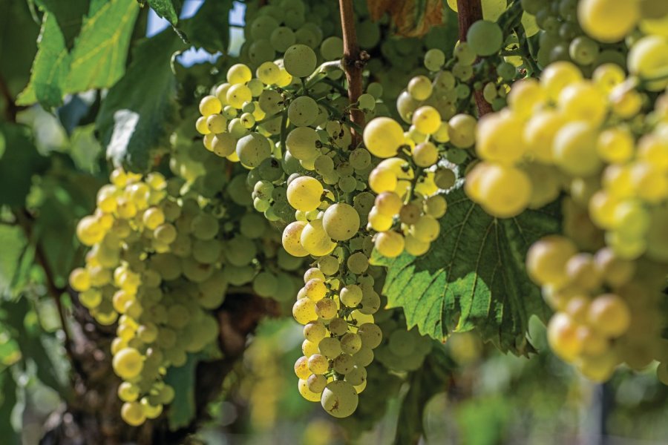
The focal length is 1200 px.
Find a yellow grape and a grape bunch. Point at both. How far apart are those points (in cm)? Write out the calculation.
Yellow grape: at (504, 190), depth ≈ 30.9 cm
Grape bunch: at (170, 269), depth ≈ 59.1 cm
Gap in the image plane ≈ 12.8 cm
Depth gap = 59.1 − 30.9 = 28.2 cm
Total distance = √(gap in the image plane² + depth gap²) = √(12.8² + 28.2²) = 31.0 cm
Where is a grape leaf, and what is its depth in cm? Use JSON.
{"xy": [473, 276], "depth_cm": 46.5}
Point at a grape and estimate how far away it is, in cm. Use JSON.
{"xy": [577, 149], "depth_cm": 30.4}
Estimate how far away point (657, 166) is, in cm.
29.9
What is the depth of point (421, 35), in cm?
60.7
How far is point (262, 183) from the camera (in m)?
0.467
